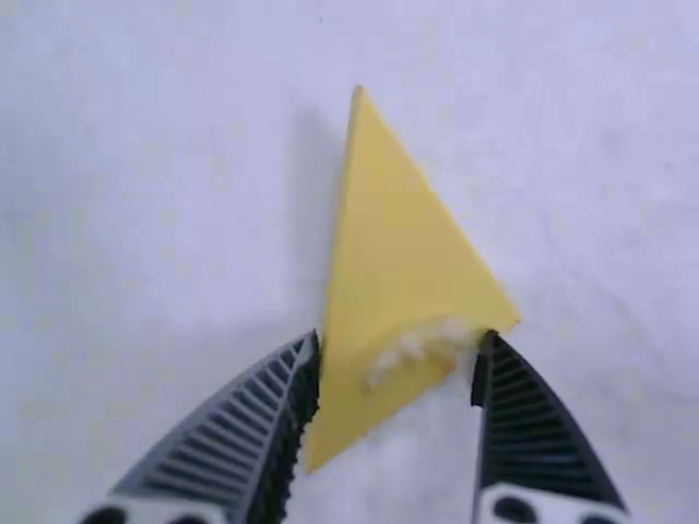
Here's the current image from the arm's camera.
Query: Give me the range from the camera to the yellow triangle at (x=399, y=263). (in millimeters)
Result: 127 millimeters
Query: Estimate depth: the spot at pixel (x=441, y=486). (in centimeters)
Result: 14.2 centimeters
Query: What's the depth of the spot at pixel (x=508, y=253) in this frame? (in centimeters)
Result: 13.1 centimeters
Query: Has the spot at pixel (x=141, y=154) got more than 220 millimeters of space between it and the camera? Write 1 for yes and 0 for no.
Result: 0
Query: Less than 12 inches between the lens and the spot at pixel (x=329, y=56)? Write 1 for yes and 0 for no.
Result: 1
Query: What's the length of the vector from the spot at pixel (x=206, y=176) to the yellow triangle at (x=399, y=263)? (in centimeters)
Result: 5.6 centimeters
